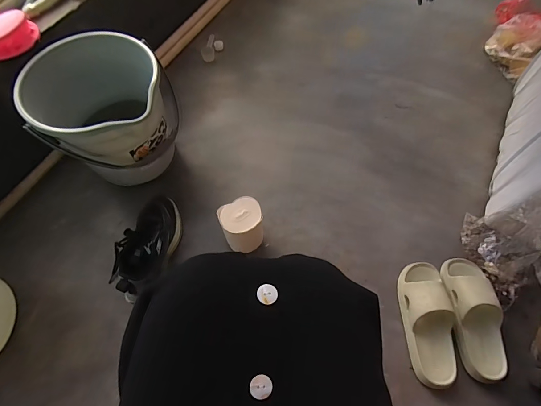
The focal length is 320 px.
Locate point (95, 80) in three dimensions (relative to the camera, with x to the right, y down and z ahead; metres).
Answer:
(-0.440, -0.306, 0.798)

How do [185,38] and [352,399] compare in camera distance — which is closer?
[352,399]

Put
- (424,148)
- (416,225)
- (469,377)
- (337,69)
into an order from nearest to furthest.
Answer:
(469,377), (416,225), (424,148), (337,69)

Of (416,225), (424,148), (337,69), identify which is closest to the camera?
(416,225)

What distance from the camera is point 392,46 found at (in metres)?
1.126

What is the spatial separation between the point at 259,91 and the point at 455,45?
0.714m

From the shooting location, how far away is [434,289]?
2.231ft

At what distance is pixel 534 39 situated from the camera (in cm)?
95.8

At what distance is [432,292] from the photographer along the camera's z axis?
26.67 inches

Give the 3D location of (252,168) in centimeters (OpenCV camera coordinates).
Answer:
(-5.3, -10.1, 93.2)

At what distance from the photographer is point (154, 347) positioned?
0.340 meters

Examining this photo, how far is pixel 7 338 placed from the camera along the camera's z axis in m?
0.695

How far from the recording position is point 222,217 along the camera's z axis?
0.684 metres

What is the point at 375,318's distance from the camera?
36.3cm

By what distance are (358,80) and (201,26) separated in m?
0.595

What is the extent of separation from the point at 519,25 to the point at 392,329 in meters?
1.014

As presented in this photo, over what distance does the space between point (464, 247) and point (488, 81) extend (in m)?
0.608

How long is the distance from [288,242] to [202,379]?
483 mm

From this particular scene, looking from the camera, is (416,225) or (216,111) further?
(216,111)

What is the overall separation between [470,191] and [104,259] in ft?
3.123

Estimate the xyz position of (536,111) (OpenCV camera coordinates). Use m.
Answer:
(0.647, -0.222, 0.773)

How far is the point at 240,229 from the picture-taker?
0.674 meters

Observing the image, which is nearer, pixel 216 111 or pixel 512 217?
pixel 512 217
